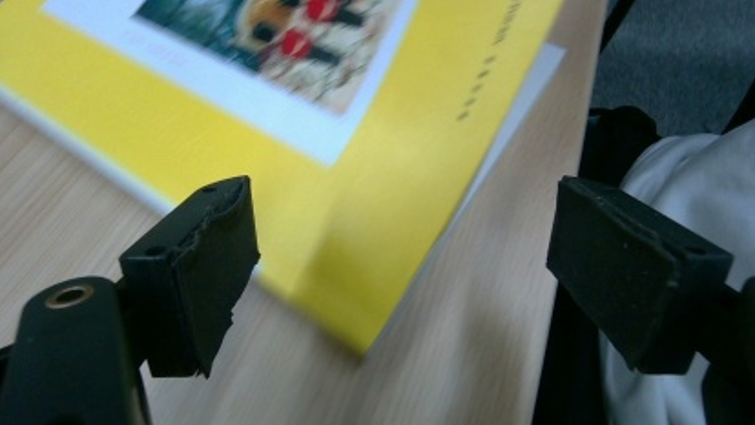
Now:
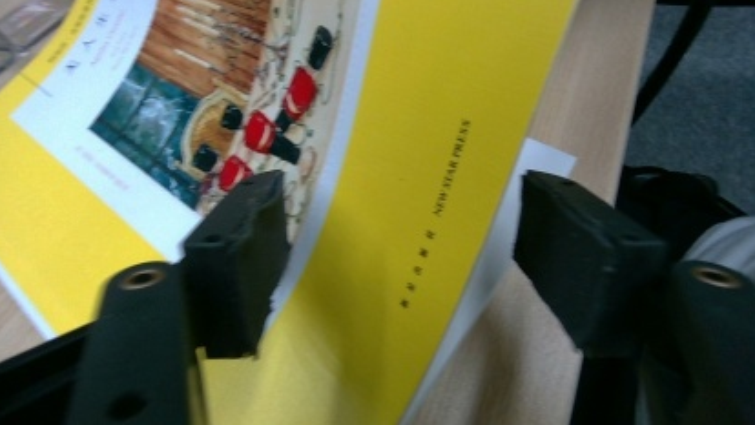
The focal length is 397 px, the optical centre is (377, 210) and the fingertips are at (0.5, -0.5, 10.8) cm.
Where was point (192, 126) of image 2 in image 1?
[248, 8]
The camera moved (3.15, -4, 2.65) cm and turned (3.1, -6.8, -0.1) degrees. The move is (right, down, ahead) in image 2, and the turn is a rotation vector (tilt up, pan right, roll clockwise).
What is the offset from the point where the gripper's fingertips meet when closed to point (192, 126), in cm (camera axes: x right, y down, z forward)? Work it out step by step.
Match in image 1: (248, 8)
Lens distortion: small
Corrected for the turn = (248, 8) rotated by (-3.1, 6.8, 0.1) degrees = (301, 40)
Shift in x = 301 - 192 = 109 px
Pixels from centre = 301 - 377 = -76 px
Depth = (focal length * move right - pixels from centre * move ahead) / shift = (397 * 3.15 - (-76) * 2.65) / 109 = (1250.55 - (-201.4)) / 109 = 1451.95 / 109 = 13.3 cm
Right of the camera = (x - centre x) * depth / focal length = (192 - 377) * 13.3 / 397 = -6.2 cm
Down from the camera = (y - centre y) * depth / focal length = (126 - 210) * 13.3 / 397 = -2.8 cm
Offset = (right, down, depth) - fingertips = (-6.2, -2.8, 13.3) - (0.5, -0.5, 10.8) = (-6.7, -2.3, 2.5) cm
If I closed now, would that point be between the fingertips? no
